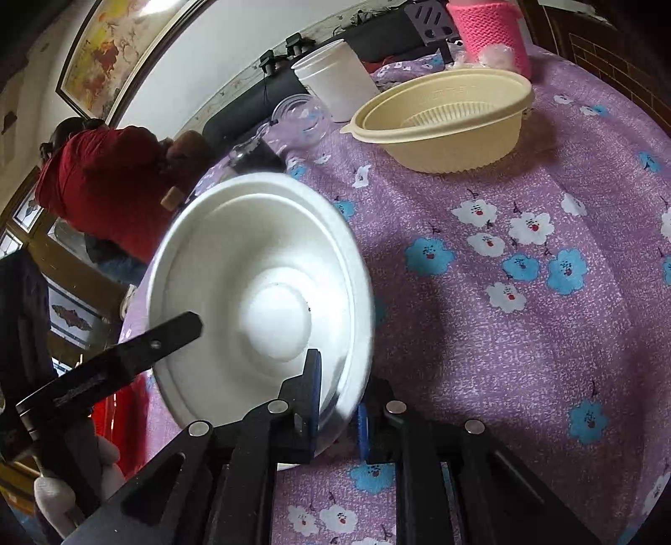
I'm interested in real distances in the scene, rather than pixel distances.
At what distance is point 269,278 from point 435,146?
0.435 feet

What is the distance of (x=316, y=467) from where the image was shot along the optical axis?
11.7 cm

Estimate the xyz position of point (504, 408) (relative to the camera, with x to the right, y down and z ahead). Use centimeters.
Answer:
(7.5, 5.1, 8.5)

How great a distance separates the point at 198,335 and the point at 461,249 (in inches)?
6.69

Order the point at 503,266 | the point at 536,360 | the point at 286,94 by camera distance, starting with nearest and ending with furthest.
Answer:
the point at 536,360, the point at 503,266, the point at 286,94

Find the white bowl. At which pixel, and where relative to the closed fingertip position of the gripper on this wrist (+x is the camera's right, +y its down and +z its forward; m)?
[261,293], offset (-0.048, -0.034, 0.037)

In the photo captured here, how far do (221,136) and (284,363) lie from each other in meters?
1.63

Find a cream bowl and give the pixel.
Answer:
(444,121)

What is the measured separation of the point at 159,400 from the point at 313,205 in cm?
27.9

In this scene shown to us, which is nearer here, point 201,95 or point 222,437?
point 222,437

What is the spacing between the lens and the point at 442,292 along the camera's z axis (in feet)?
0.41

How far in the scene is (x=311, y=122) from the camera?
34.9 cm

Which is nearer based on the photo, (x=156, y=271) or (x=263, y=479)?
(x=263, y=479)

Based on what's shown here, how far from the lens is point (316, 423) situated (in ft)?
0.26

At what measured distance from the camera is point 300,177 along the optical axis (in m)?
0.26

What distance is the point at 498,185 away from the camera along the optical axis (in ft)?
0.43

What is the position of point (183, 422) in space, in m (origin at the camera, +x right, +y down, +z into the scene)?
(-0.086, 0.077, 0.117)

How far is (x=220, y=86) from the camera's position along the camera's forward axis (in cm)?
116.5

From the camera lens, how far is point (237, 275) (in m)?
0.17
